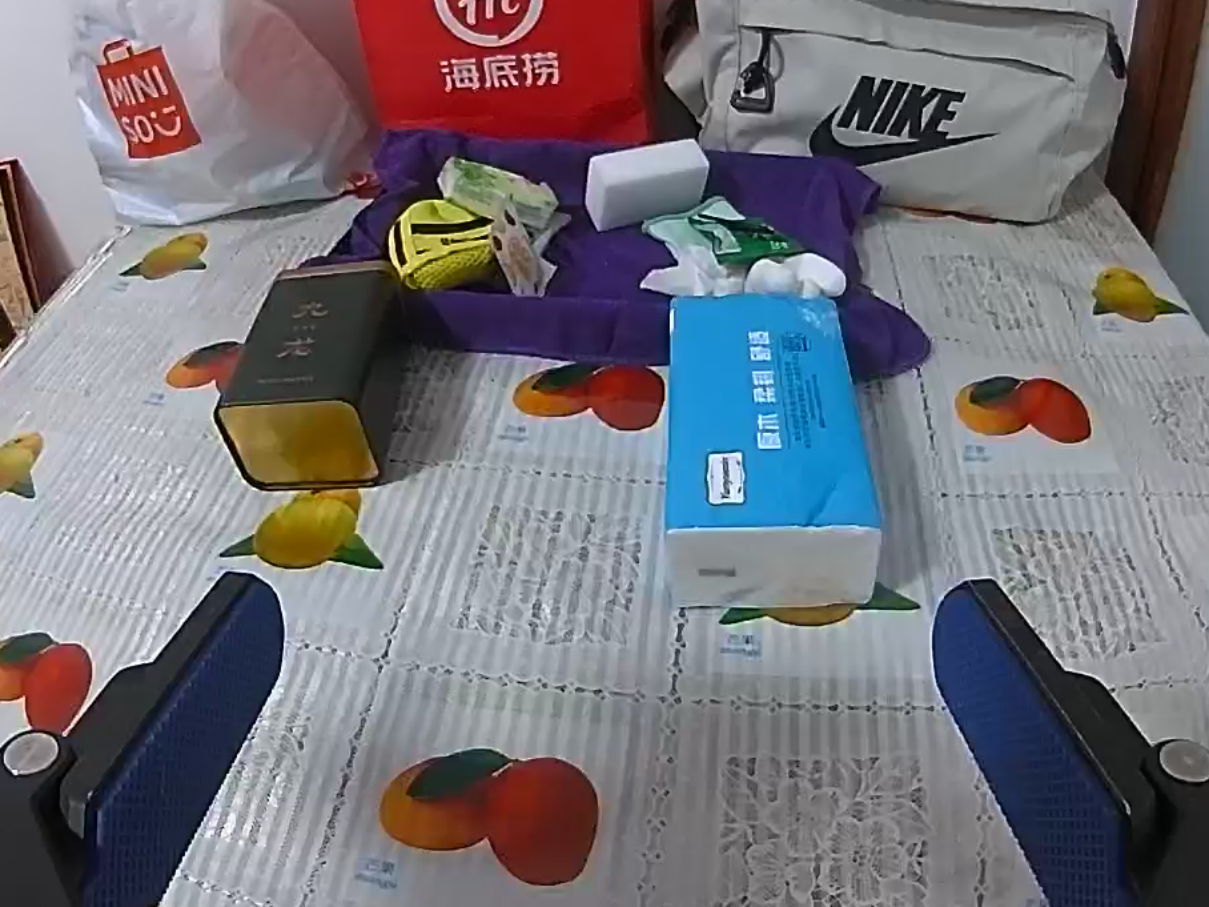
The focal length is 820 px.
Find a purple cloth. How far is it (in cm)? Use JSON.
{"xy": [594, 314], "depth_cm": 46.4}
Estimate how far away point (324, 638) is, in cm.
33.8
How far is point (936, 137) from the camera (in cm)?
56.1
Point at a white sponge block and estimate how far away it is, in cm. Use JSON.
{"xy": [647, 184], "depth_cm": 56.2}
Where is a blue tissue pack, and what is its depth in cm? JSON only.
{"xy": [767, 461], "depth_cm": 33.2}
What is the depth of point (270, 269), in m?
0.59
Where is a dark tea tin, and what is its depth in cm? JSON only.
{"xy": [314, 388], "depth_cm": 38.1}
